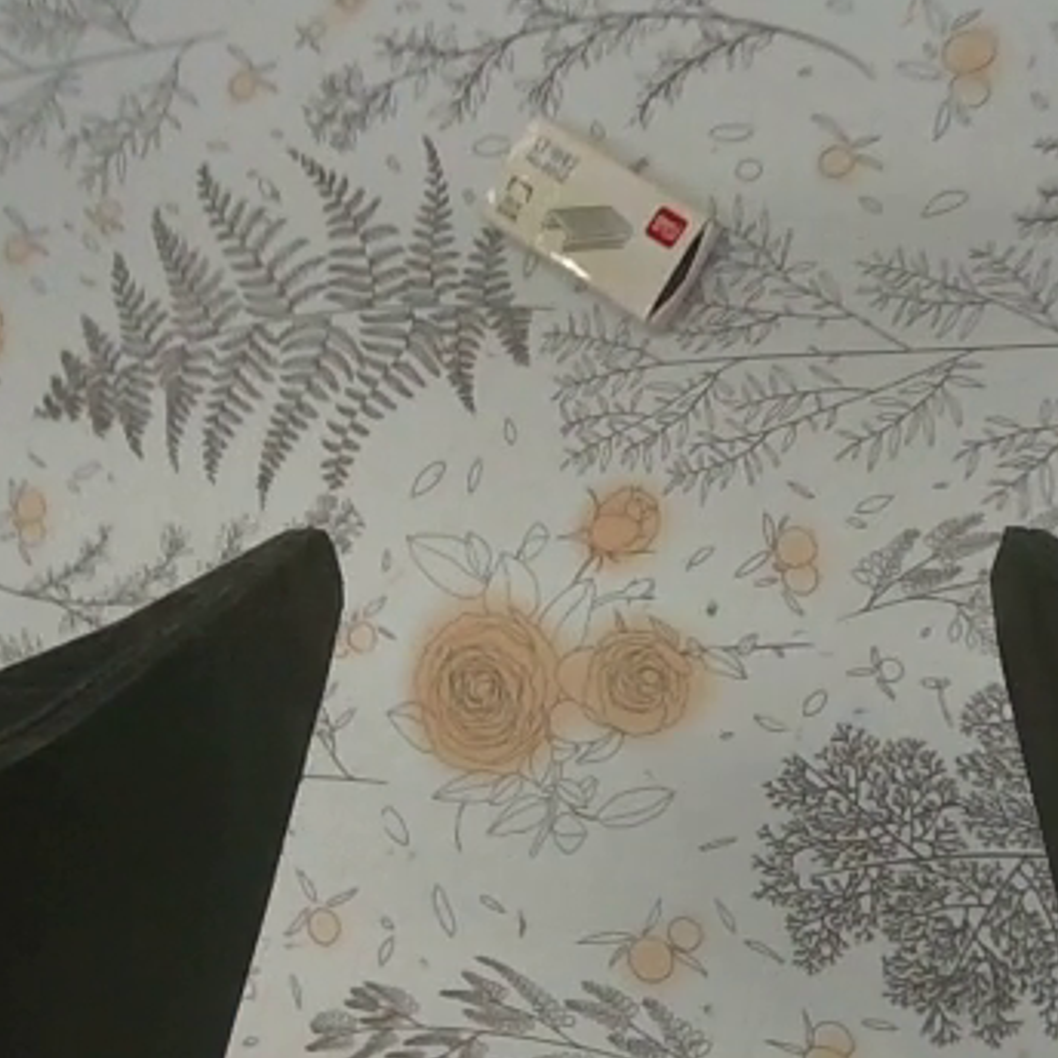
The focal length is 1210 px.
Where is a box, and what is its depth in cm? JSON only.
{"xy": [567, 201], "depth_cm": 30.2}
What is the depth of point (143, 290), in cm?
35.3
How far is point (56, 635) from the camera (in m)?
0.346
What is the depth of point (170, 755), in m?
0.101
